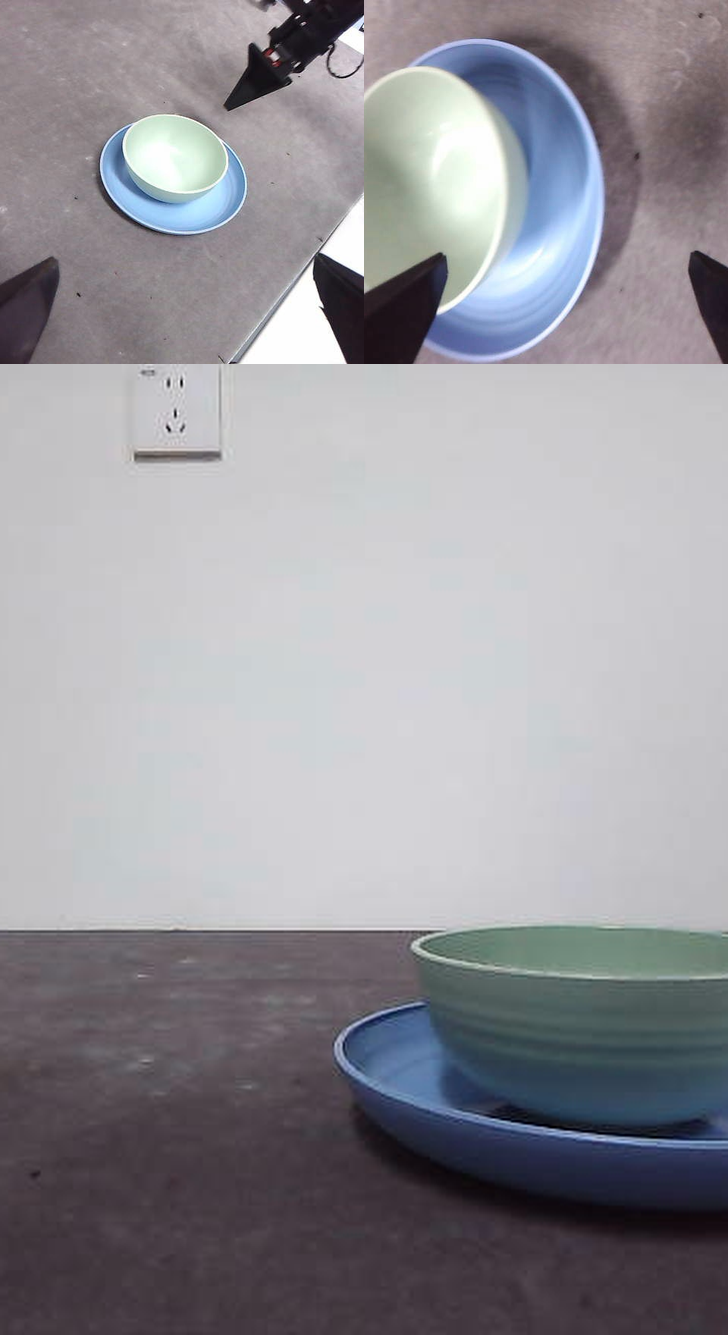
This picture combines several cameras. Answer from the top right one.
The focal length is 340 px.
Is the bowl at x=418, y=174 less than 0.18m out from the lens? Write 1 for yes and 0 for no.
0

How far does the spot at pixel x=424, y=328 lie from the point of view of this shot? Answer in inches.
Maybe 4.4in.

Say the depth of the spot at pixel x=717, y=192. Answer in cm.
About 17.6cm.

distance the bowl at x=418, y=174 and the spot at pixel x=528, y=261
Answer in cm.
That's roughly 10.7cm.

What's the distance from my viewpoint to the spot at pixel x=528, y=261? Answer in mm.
230mm, roughly.

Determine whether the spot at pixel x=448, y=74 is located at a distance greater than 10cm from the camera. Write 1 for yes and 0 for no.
1

